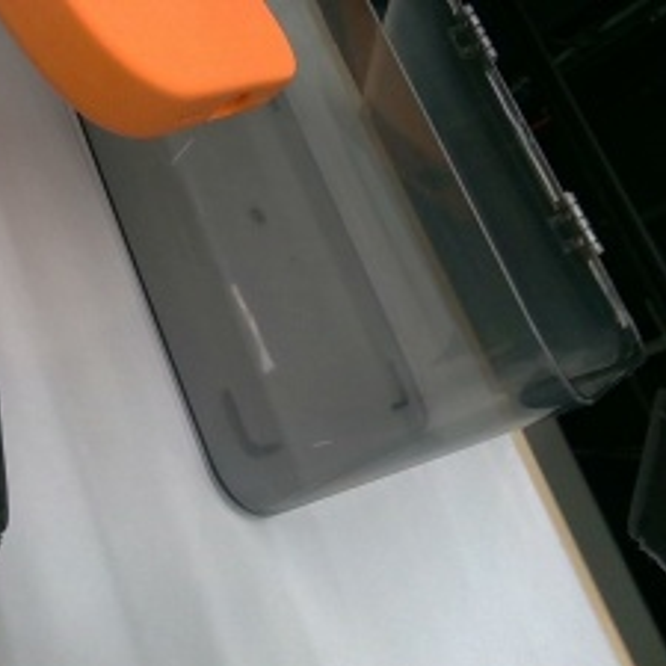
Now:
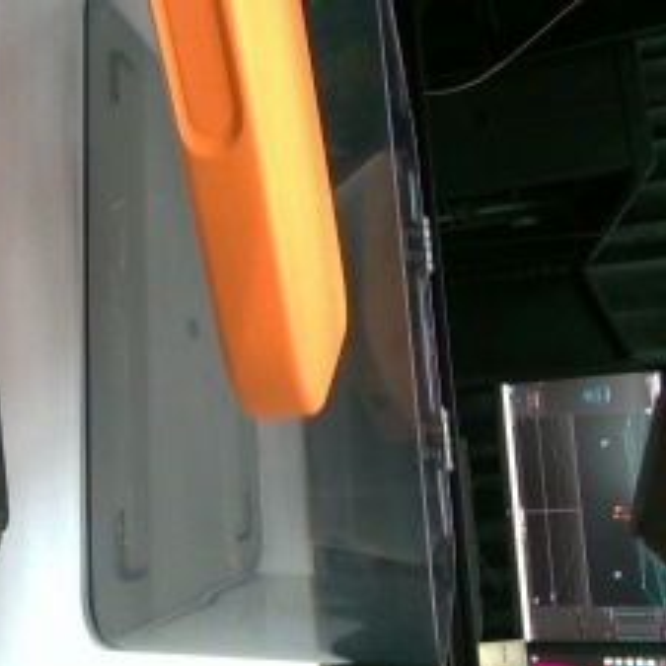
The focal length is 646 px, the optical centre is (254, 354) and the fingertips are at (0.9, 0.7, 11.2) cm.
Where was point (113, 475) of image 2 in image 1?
[204, 358]
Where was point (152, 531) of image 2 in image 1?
[275, 410]
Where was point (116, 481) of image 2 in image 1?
[210, 364]
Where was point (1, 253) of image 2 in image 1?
[6, 194]
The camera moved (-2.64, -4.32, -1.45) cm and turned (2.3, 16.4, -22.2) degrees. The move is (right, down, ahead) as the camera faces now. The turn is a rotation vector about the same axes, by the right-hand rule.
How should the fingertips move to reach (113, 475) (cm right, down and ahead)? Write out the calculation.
Same point in image 1: (204, 358)
Lens distortion: small
Corrected for the turn = (204, 358) rotated by (-2.3, -16.4, 22.2) degrees = (10, 327)
Disparity in y = 327 - 475 = -148 px
Pixels from centre = 327 - 354 = -27 px
Depth = (focal length · move down - pixels from centre · move ahead) / disparity = (646 · (-4.32) - (-27) · (-1.45)) / (-148) = (-2790.72 - 39.15) / (-148) = -2829.87 / (-148) = 19.1 cm
Right of the camera = (x - centre x) · depth / focal length = (113 - 254) · 19.1 / 646 = -4.2 cm
Down from the camera = (y - centre y) · depth / focal length = (475 - 354) · 19.1 / 646 = 3.6 cm
From the fingertips = (right, down, depth) - fingertips = (-4.2, 3.6, 19.1) - (0.9, 0.7, 11.2) = (-5.1, 2.9, 7.9) cm
Between the fingers? no
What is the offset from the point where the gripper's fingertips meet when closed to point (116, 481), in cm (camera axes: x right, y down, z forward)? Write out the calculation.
Same point in image 1: (210, 364)
Lens distortion: small
Corrected for the turn = (210, 364) rotated by (-2.3, -16.4, 22.2) degrees = (14, 335)
Disparity in y = 335 - 481 = -146 px
Pixels from centre = 335 - 354 = -19 px
Depth = (focal length · move down - pixels from centre · move ahead) / disparity = (646 · (-4.32) - (-19) · (-1.45)) / (-146) = (-2790.72 - 27.55) / (-146) = -2818.27 / (-146) = 19.3 cm
Right of the camera = (x - centre x) · depth / focal length = (116 - 254) · 19.3 / 646 = -4.1 cm
Down from the camera = (y - centre y) · depth / focal length = (481 - 354) · 19.3 / 646 = 3.8 cm
From the fingertips = (right, down, depth) - fingertips = (-4.1, 3.8, 19.3) - (0.9, 0.7, 11.2) = (-5.0, 3.1, 8.1) cm
Between the fingers? no
